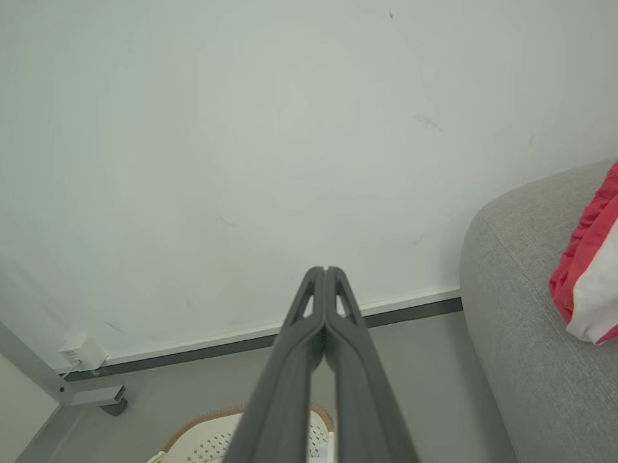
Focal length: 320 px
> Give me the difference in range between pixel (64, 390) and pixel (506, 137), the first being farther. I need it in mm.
Approximately 291 mm
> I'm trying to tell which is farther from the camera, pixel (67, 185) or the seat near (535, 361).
Pixel (67, 185)
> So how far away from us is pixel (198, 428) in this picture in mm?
Approximately 520 mm
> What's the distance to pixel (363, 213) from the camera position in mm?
Approximately 616 mm
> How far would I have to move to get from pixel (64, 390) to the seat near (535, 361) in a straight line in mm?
Approximately 1052 mm
